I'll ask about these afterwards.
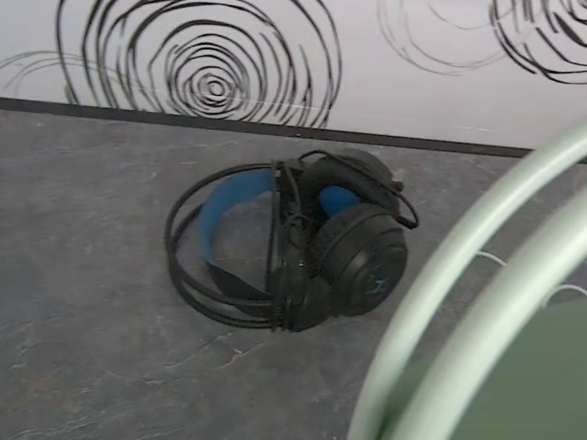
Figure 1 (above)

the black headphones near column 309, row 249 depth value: 44.3 centimetres
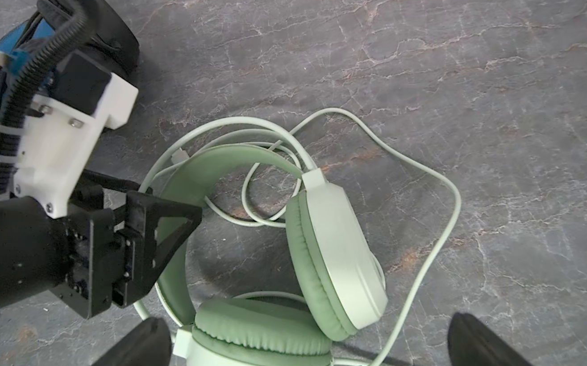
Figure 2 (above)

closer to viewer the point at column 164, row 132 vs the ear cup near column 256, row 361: The ear cup near column 256, row 361
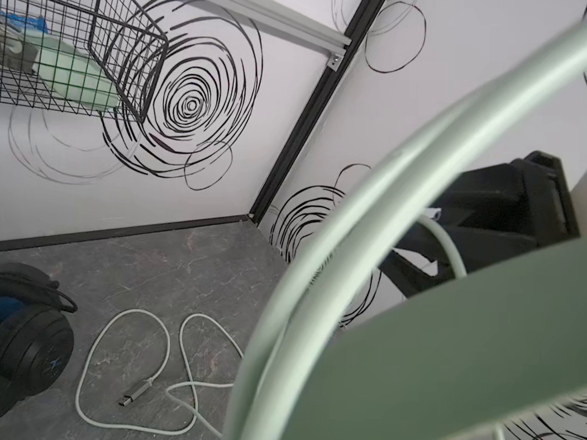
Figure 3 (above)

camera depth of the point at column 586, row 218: 20.1 centimetres
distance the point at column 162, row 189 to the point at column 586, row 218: 67.7 centimetres
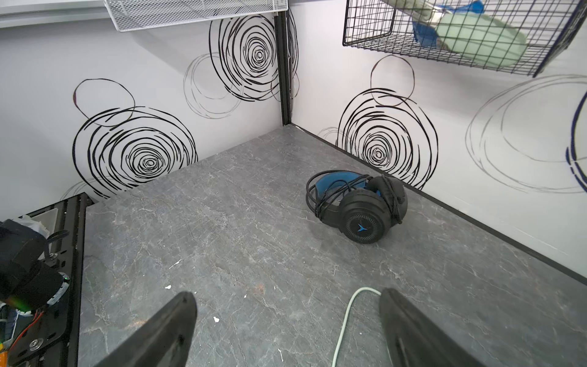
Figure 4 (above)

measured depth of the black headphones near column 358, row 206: 37.6 centimetres
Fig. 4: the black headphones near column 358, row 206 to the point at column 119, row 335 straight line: 44.4 centimetres
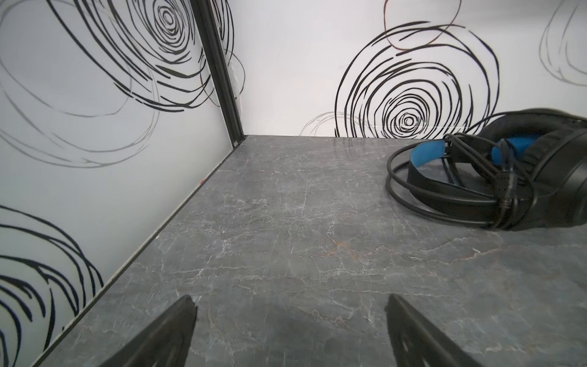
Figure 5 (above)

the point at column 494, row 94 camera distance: 40.0 centimetres
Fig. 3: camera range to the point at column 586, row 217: 20.1 centimetres
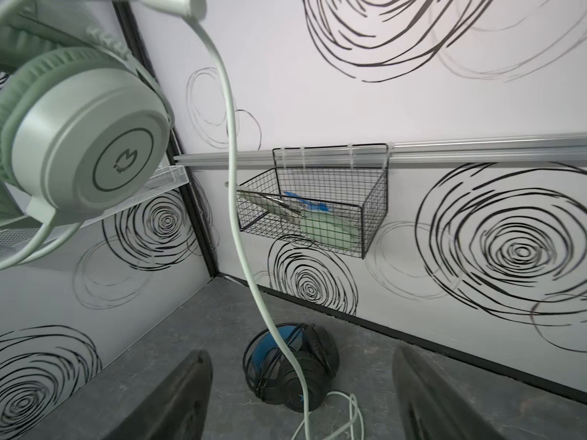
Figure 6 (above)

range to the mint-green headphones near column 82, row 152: 14.8 centimetres
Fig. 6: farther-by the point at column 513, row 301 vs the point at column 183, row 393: 37.8 centimetres
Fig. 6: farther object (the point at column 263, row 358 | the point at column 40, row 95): The point at column 263, row 358
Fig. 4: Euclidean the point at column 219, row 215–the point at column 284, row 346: 30.0 centimetres
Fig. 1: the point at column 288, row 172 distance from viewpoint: 50.7 centimetres
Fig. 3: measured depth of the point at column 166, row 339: 55.7 centimetres
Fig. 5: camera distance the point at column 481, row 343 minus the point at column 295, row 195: -16.7 centimetres
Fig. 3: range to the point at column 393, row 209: 6.9 centimetres
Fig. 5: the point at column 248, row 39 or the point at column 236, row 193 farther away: The point at column 248, row 39
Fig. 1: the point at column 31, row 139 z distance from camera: 56.3 centimetres
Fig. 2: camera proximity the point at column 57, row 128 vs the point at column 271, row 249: The point at column 57, row 128
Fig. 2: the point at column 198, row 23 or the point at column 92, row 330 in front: The point at column 92, row 330
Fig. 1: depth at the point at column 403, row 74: 63.1 centimetres
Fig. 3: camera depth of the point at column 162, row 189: 73.9 centimetres
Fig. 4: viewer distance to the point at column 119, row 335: 32.8 centimetres
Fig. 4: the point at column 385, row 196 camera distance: 39.3 centimetres
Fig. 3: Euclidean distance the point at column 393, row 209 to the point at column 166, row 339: 56.5 centimetres
